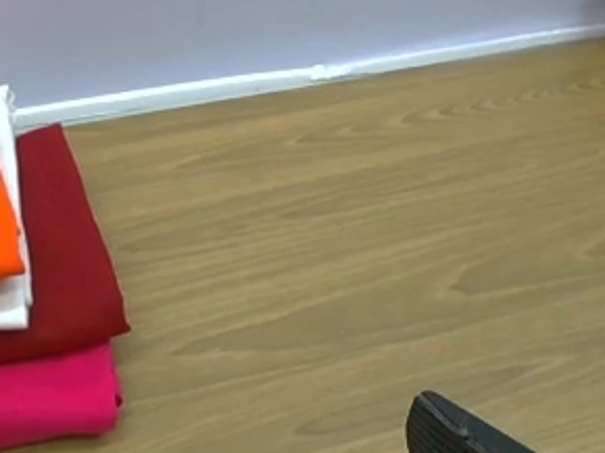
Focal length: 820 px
Is the point at <562, 360> farther from the camera than the point at <468, 36>?
No
Please determine how far apart the point at <491, 199> and the point at <470, 182> are. (Unit: millimeters) Reply in plain English.
About 21 mm.
Distance of the point at <63, 34> from the lens? (Unit: millimeters) Reply in plain English.
609 mm, roughly.
